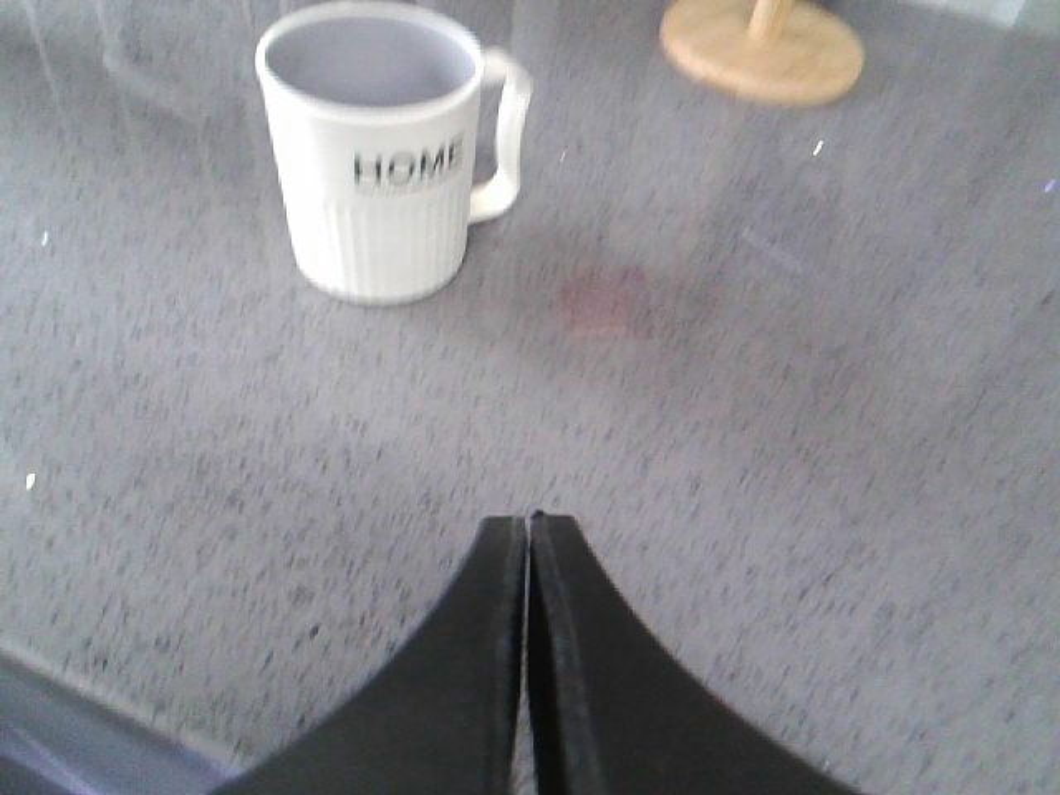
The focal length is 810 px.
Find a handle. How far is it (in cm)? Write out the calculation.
Position in the image: (491, 197)
Edges: (494, 218), (509, 56)
Apparent size = sqrt((509 - 494)**2 + (218 - 56)**2) = 163 px
Physical size ~ 6.5 cm
Depth = focal length * physical size / apparent size = 810 * 6.5 / 163 = 32.3 cm
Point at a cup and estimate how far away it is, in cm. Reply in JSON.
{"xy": [370, 83], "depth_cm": 32.2}
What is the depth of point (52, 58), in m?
0.40
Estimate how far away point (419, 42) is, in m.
0.31
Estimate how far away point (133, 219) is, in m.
0.34
